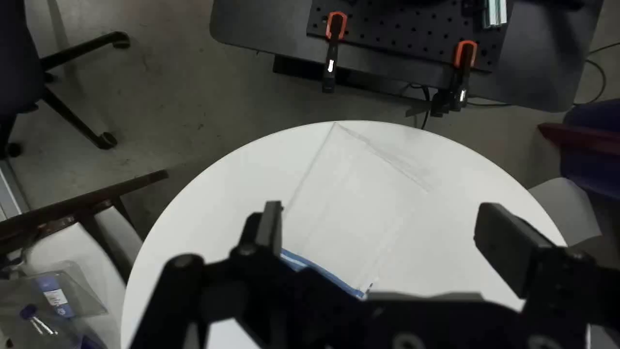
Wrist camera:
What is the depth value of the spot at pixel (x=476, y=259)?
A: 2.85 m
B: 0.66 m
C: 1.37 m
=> B: 0.66 m
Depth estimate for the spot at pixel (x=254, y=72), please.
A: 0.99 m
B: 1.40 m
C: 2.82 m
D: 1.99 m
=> B: 1.40 m
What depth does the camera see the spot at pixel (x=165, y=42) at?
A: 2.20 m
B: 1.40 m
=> B: 1.40 m
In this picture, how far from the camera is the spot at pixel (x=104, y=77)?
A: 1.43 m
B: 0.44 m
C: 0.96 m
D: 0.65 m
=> A: 1.43 m
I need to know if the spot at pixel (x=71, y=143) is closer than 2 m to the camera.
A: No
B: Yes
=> B: Yes
